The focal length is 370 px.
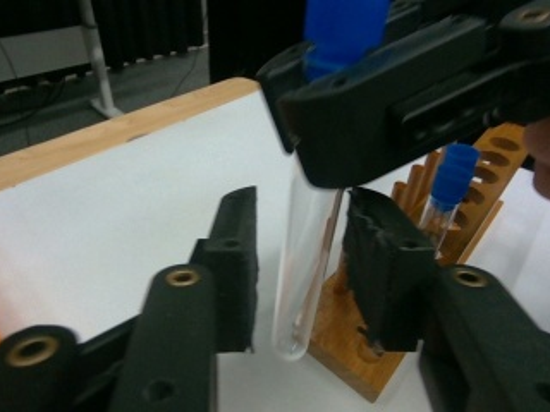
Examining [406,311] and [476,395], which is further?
[406,311]

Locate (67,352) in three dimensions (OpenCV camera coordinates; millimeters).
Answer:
(-32, 23, 57)

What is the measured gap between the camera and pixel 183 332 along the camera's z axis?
0.191ft

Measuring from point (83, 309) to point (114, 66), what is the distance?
2.219 metres

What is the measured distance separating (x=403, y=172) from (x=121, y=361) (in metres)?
0.383

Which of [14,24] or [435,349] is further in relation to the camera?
[14,24]

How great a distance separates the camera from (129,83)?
2.045 metres

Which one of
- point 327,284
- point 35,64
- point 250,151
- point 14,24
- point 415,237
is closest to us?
point 415,237

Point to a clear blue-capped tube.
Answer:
(308, 249)

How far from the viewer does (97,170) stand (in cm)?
36.8

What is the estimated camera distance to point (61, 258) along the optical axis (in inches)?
10.98

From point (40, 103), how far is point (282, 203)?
1913mm

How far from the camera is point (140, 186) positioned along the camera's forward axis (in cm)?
35.4

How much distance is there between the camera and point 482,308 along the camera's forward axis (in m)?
0.063

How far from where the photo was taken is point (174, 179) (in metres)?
0.366

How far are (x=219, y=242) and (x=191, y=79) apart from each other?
2253 millimetres

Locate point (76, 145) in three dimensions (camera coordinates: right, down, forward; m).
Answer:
(-0.236, -0.073, 0.438)

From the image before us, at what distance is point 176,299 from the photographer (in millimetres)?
66
